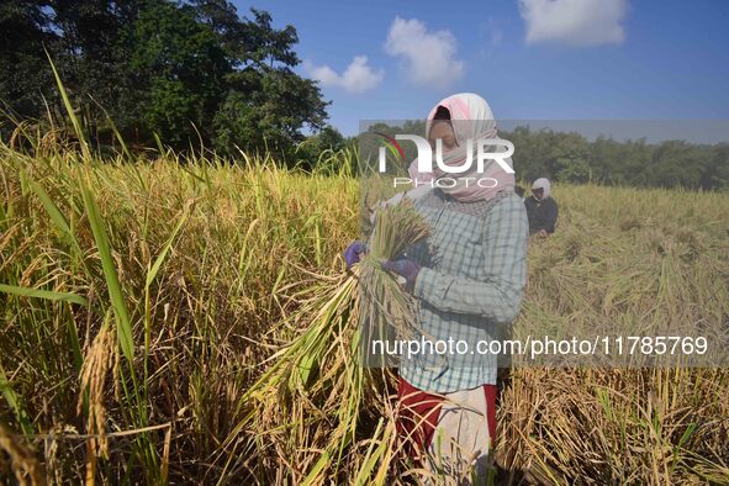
**Question:** From this vantage point, how far off is the bundle of rice stalks at (334, 370) (m)?
**Answer:** 1.31

**Question:** depth from camera for the woman farmer at (460, 289)
(in m)
**Answer:** 1.21

**Question:** Tell me the distance from the viewpoint to the plaid shirt at (466, 286). (in m)
**Answer:** 1.21

**Question:** Estimate how far from the lens point (492, 143) is. (in m)
**Answer:** 1.09

**Question:** Compared with point (496, 252), is point (413, 381) closer to the camera? Yes or no?
**Answer:** No.

**Question:** Can you measure point (492, 143) to the woman farmer at (460, 289) (m)?
**Answer:** 0.40

